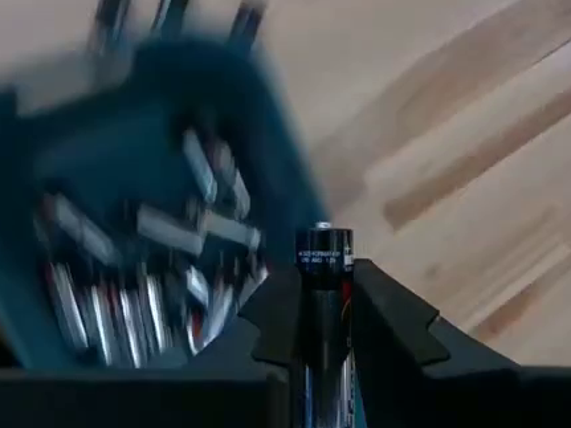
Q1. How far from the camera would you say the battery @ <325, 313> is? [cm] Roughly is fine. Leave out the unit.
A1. 9

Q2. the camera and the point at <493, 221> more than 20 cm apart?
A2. yes

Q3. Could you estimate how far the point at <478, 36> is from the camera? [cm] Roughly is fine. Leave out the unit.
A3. 28

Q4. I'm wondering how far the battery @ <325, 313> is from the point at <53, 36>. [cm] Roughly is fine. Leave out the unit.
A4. 22

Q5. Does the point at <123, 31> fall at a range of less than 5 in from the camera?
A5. no

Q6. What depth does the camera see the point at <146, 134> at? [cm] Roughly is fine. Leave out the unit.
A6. 24

